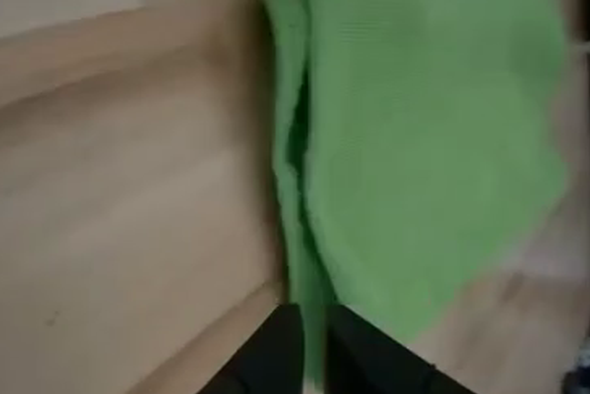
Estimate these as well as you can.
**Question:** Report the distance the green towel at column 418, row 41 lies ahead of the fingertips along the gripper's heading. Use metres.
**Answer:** About 0.162 metres, forward only.

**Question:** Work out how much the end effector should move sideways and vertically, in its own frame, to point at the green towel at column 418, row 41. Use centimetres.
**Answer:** The gripper should go 6.0 centimetres right and 5.9 centimetres up.

